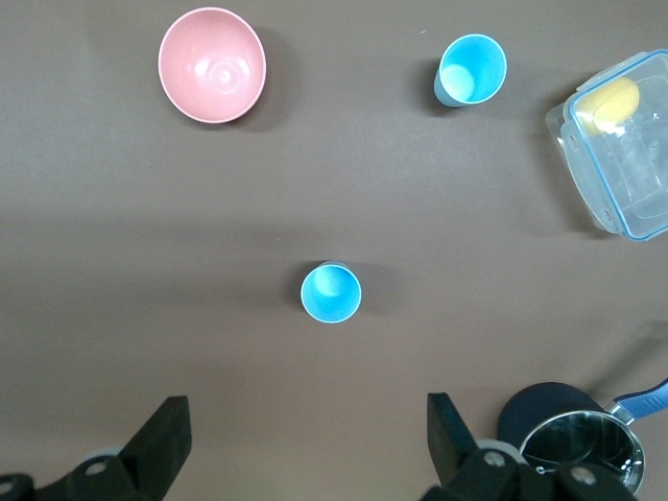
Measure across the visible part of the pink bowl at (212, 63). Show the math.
Physical span ≈ 13.6 cm
Edges: (159, 65), (265, 65)
Apparent span = 265 - 159 = 106 px
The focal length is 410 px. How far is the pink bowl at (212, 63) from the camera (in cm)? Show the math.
Distance = focal length · physical span / apparent span = 410 · 13.6 / 106 = 52.6 cm
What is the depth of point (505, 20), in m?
0.53
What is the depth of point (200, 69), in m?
0.54
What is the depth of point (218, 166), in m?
0.57
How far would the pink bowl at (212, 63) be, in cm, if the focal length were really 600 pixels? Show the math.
Distance = focal length · physical span / apparent span = 600 · 13.6 / 106 = 77.0 cm
